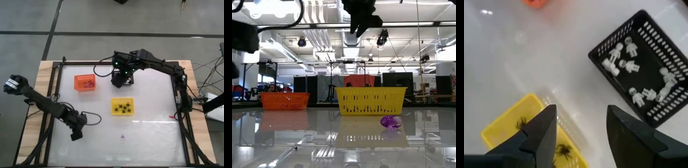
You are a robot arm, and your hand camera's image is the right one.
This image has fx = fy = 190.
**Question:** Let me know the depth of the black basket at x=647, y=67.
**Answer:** 34 centimetres

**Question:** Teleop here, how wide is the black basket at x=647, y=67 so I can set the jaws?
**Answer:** 15 centimetres

